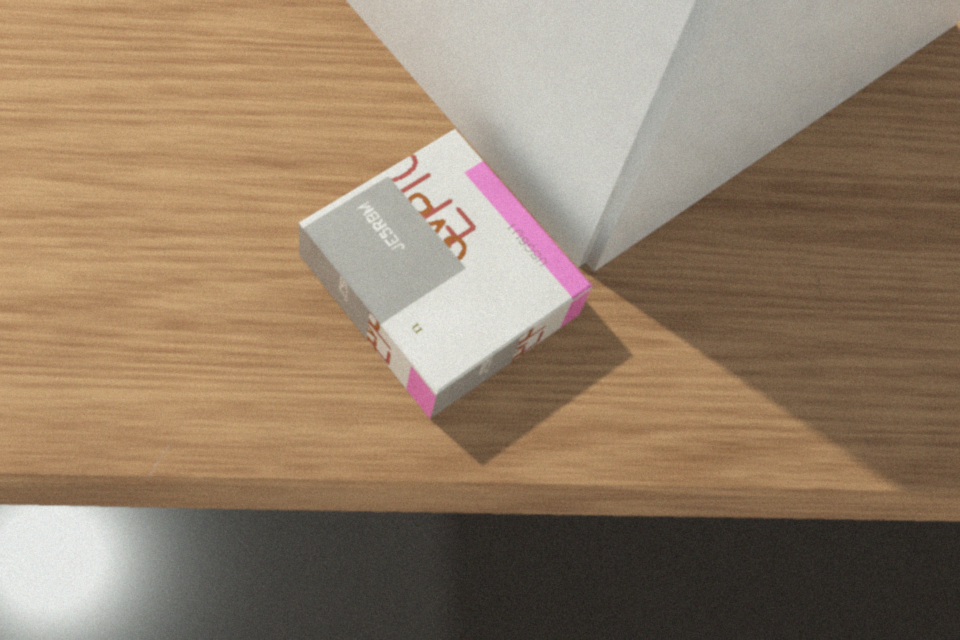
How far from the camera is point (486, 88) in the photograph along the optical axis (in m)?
0.421

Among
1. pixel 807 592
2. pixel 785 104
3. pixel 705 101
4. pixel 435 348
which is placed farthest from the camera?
pixel 807 592

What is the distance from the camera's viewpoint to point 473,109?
43.7 cm

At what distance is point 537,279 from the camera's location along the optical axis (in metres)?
0.407

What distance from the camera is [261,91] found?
451 mm

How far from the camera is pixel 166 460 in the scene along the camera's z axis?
39.0 centimetres

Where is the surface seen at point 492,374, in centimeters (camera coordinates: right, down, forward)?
(0.4, 1.8, 41.5)

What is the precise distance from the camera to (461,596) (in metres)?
1.175

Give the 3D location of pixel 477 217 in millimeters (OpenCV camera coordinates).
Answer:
(-1, -34, 414)

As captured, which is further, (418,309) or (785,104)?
(785,104)

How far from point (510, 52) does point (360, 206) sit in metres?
0.069

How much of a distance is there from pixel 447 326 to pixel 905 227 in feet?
0.604

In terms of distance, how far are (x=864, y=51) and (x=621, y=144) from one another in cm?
12.6

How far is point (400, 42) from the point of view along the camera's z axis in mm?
455

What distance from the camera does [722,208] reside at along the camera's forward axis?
45.6 centimetres

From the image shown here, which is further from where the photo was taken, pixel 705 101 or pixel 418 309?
pixel 418 309

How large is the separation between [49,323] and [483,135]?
159 millimetres
